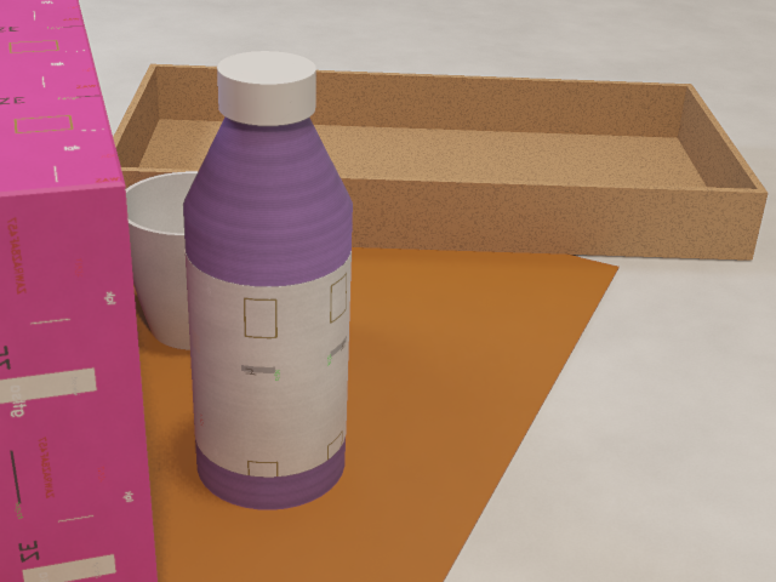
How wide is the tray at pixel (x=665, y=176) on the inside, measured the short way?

Approximately 146 millimeters

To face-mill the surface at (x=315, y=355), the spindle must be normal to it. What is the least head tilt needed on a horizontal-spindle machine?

Approximately 0°

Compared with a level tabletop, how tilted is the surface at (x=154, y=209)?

Approximately 84°

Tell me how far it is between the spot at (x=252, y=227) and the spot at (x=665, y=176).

Approximately 371 millimeters

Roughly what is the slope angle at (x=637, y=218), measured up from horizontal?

Approximately 90°

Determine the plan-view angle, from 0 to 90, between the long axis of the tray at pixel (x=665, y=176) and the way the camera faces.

Approximately 88°

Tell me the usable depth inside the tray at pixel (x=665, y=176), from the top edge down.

Approximately 34 millimeters

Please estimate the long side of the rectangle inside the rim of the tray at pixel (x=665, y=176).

Approximately 321 millimeters

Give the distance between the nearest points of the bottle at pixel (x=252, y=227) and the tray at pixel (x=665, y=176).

Approximately 143 millimeters

